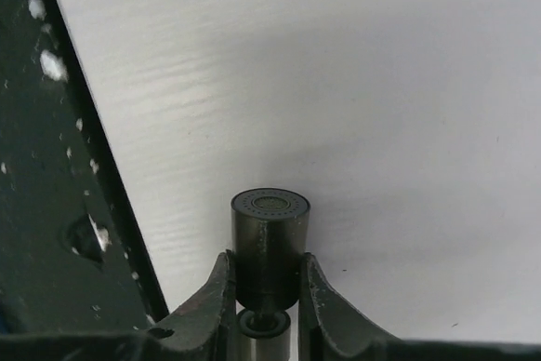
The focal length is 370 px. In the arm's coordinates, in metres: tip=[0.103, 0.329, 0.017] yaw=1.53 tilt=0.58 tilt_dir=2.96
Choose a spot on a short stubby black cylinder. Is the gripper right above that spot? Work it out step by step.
Short stubby black cylinder: pixel (270, 217)
Where the gripper would land: (272, 255)
Gap right in the image: about -0.003 m
Gap up in the image: about 0.026 m
Image right, in the arm's axes = (cos(yaw), sin(yaw)) = (cos(1.53), sin(1.53)) = (0.041, 0.999)
Image up, in the arm's axes = (-sin(yaw), cos(yaw)) = (-0.999, 0.041)
Move = gap right * image right + gap up * image up = -0.003 * (0.041, 0.999) + 0.026 * (-0.999, 0.041) = (-0.026, -0.002) m
Target = tip + move = (0.103, 0.329) + (-0.026, -0.002) = (0.077, 0.327) m
Distance to move = sqrt((-0.026)^2 + (-0.002)^2) = 0.026 m
Lined up (within 0.02 m)? 0.026 >= 0.02, so no
